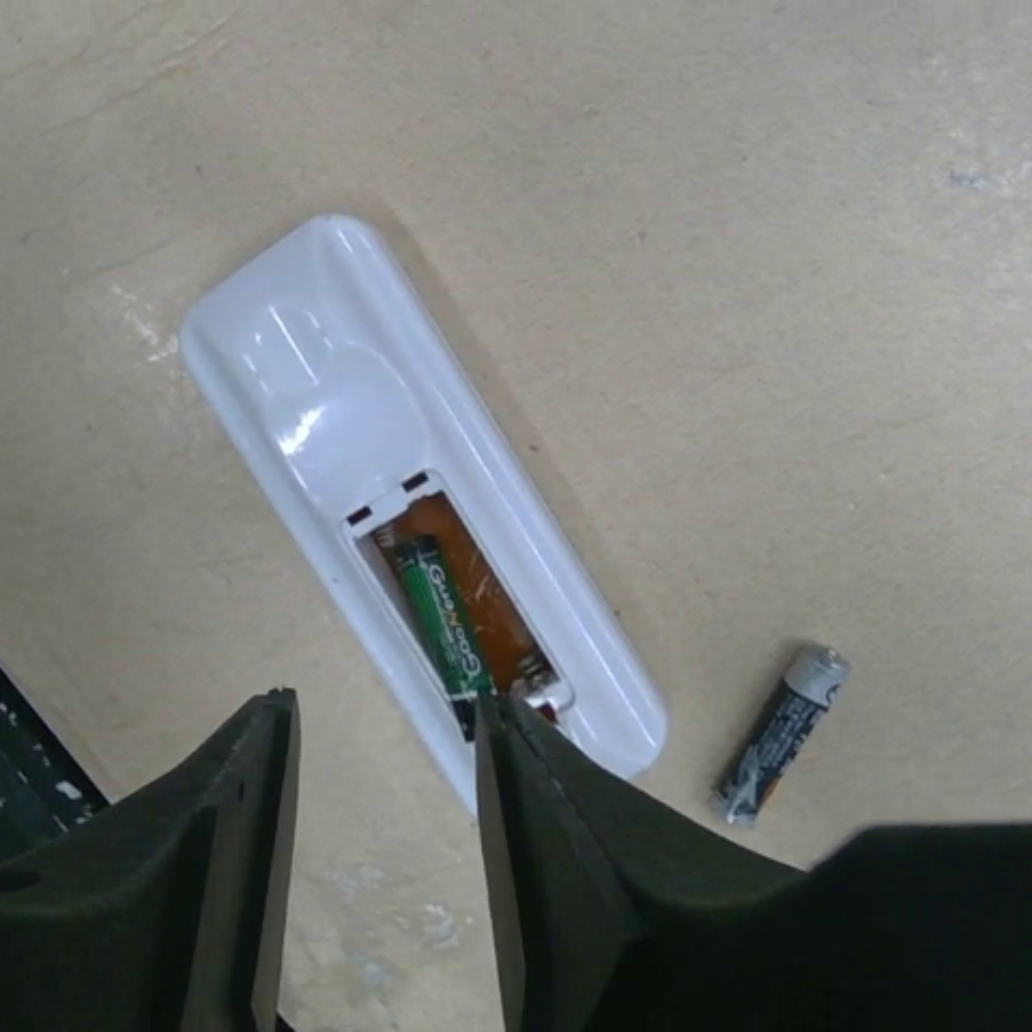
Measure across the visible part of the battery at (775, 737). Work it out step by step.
Physical size ~ 4.4 cm
Endpoints: (724, 815), (833, 649)
Size in the image = sqrt((833 - 724)**2 + (815 - 649)**2) = 199 px
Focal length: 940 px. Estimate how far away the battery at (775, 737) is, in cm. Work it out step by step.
Distance from the camera = focal length * physical size / size in the image = 940 * 4.4 / 199 = 20.8 cm
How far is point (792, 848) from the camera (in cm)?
20.8
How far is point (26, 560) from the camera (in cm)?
23.2
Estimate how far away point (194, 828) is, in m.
0.086
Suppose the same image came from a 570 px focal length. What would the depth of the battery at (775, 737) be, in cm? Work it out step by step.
Distance from the camera = focal length * physical size / size in the image = 570 * 4.4 / 199 = 12.6 cm
